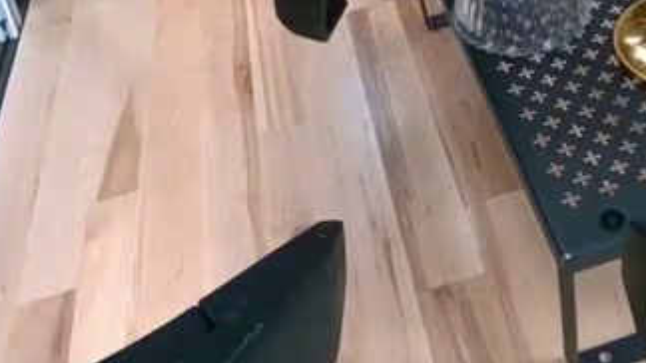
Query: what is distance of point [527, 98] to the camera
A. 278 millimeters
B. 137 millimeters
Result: A.
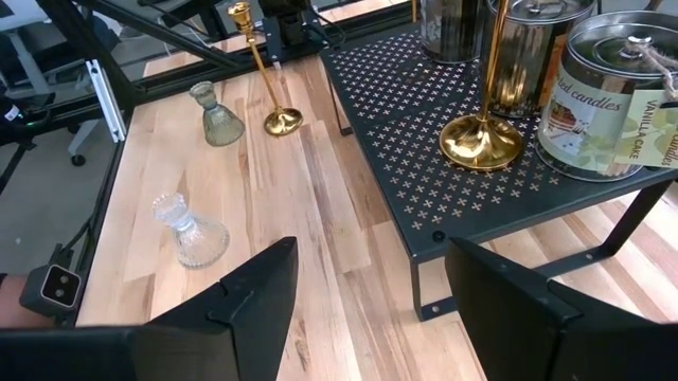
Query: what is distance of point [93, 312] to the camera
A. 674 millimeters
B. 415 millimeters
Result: B.
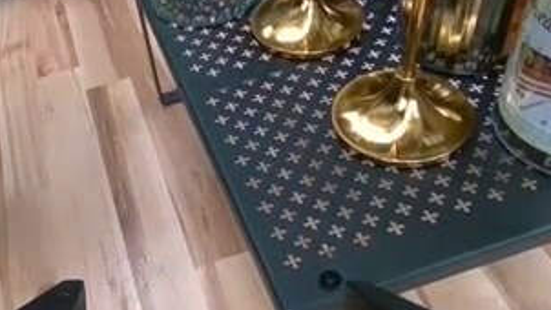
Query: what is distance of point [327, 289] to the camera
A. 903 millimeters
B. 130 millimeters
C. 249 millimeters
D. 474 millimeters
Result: C.
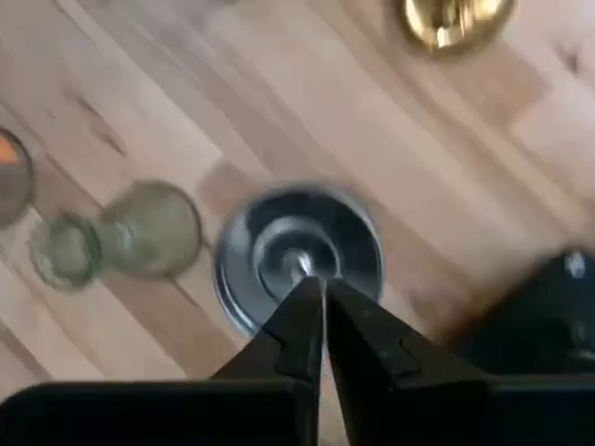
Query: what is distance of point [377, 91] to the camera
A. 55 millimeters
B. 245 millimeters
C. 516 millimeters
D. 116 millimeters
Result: B.
